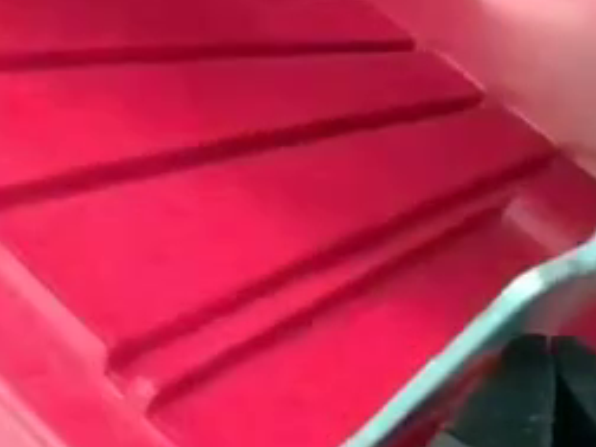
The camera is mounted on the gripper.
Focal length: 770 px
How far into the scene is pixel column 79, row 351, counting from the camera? Its depth is about 0.120 m.
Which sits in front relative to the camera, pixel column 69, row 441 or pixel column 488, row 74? Pixel column 69, row 441 is closest.
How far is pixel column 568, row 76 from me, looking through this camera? Maybe 0.235 m.
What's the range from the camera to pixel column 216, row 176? Depth: 0.162 m.
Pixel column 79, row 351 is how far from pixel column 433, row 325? Straight line: 0.067 m.
